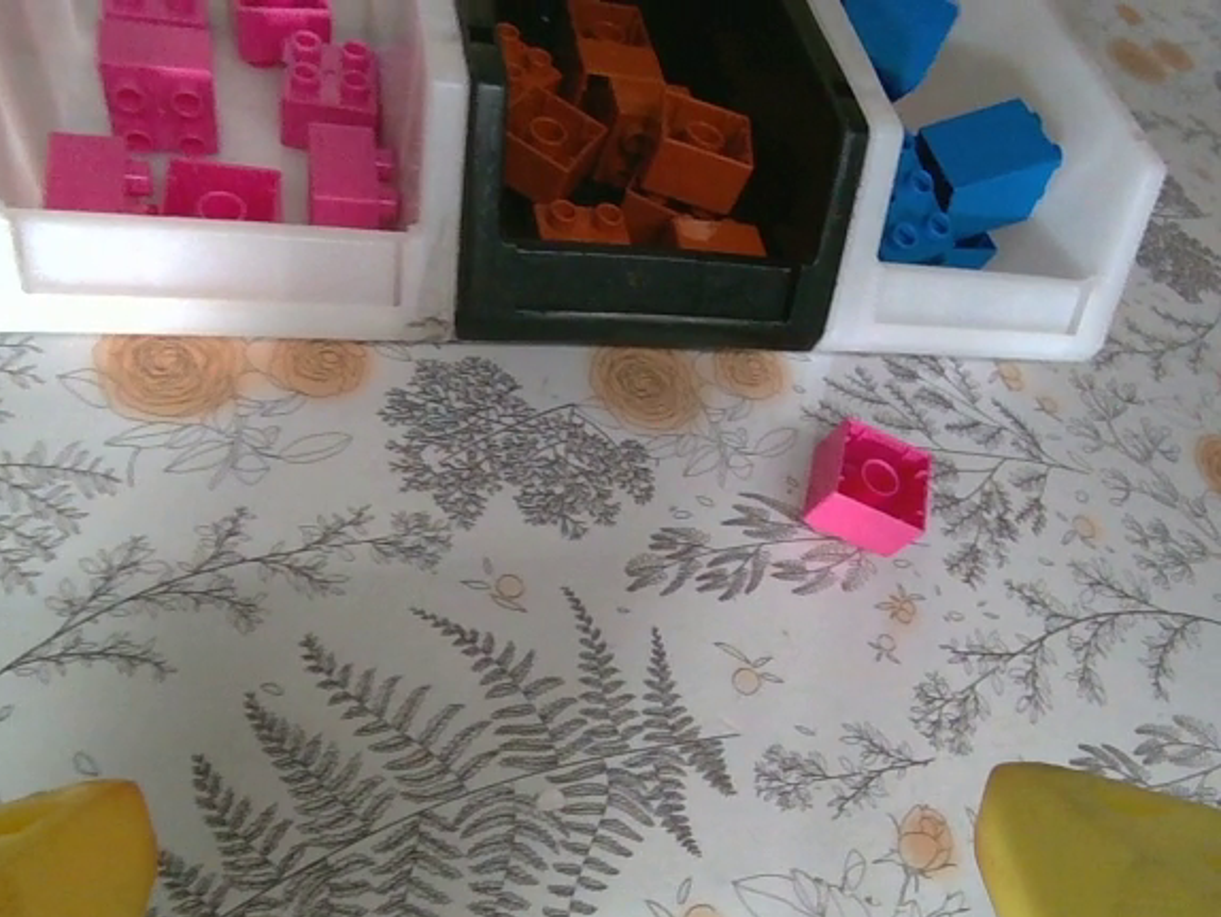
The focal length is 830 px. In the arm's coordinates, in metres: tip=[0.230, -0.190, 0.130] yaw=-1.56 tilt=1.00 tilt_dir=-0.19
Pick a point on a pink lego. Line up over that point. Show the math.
Pink lego: at (868, 479)
Spot straight below the gripper: (419, 901)
Gap right in the picture ≈ 0.131 m
Gap up in the picture ≈ 0.121 m
Picture right, in the arm's axes = (cos(yaw), sin(yaw)) = (cos(-1.56), sin(-1.56)) = (0.011, -1.000)
Picture up, in the arm's axes = (-sin(yaw), cos(yaw)) = (1.000, 0.011)
Move = gap right · picture right + gap up · picture up = 0.131 · (0.011, -1.000) + 0.121 · (1.000, 0.011) = (0.122, -0.130) m
Goal = tip + move = (0.230, -0.190) + (0.122, -0.130) = (0.352, -0.320) m
Length of the move = √(0.122² + (-0.130)²) = 0.178 m
Lined up before the move (within 0.02 m)? 0.178 ≥ 0.02, so no
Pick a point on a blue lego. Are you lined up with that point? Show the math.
Blue lego: at (992, 160)
Spot straight below the gripper: (419, 901)
Gap right in the picture ≈ 0.180 m
Gap up in the picture ≈ 0.236 m
Picture right, in the arm's axes = (cos(yaw), sin(yaw)) = (cos(-1.56), sin(-1.56)) = (0.011, -1.000)
Picture up, in the arm's axes = (-sin(yaw), cos(yaw)) = (1.000, 0.011)
Move = gap right · picture right + gap up · picture up = 0.180 · (0.011, -1.000) + 0.236 · (1.000, 0.011) = (0.238, -0.177) m
Goal = tip + move = (0.230, -0.190) + (0.238, -0.177) = (0.468, -0.367) m
Length of the move = √(0.238² + (-0.177)²) = 0.297 m
Lined up (within 0.02 m)? 0.297 ≥ 0.02, so no
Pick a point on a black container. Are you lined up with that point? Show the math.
Black container: at (756, 58)
Spot straight below the gripper: (419, 901)
Gap right in the picture ≈ 0.088 m
Gap up in the picture ≈ 0.256 m
Picture right, in the arm's axes = (cos(yaw), sin(yaw)) = (cos(-1.56), sin(-1.56)) = (0.011, -1.000)
Picture up, in the arm's axes = (-sin(yaw), cos(yaw)) = (1.000, 0.011)
Move = gap right · picture right + gap up · picture up = 0.088 · (0.011, -1.000) + 0.256 · (1.000, 0.011) = (0.257, -0.085) m
Goal = tip + move = (0.230, -0.190) + (0.257, -0.085) = (0.487, -0.275) m
Length of the move = √(0.257² + (-0.085)²) = 0.271 m
Lined up (within 0.02 m)? 0.271 ≥ 0.02, so no
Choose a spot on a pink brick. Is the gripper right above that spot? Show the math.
Pink brick: at (330, 86)
Spot straight below the gripper: (419, 901)
Gap right in the picture ≈ -0.050 m
Gap up in the picture ≈ 0.243 m
Picture right, in the arm's axes = (cos(yaw), sin(yaw)) = (cos(-1.56), sin(-1.56)) = (0.011, -1.000)
Picture up, in the arm's axes = (-sin(yaw), cos(yaw)) = (1.000, 0.011)
Move = gap right · picture right + gap up · picture up = -0.050 · (0.011, -1.000) + 0.243 · (1.000, 0.011) = (0.242, 0.053) m
Goal = tip + move = (0.230, -0.190) + (0.242, 0.053) = (0.472, -0.137) m
Length of the move = √(0.242² + 0.053²) = 0.248 m
Lined up (within 0.02 m)? 0.248 ≥ 0.02, so no
